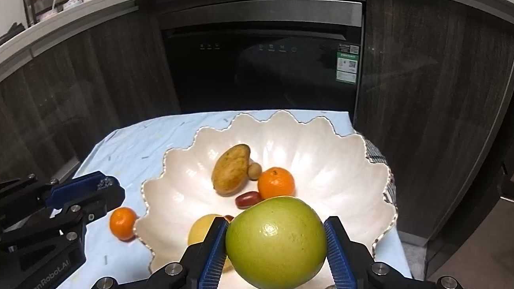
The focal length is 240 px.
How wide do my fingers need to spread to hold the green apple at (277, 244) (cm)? About 4.4 centimetres.
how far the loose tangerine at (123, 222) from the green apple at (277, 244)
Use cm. It's about 26.8 centimetres.
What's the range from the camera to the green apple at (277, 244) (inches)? Depth: 3.6 inches.
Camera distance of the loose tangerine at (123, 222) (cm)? 26.4 centimetres or so.
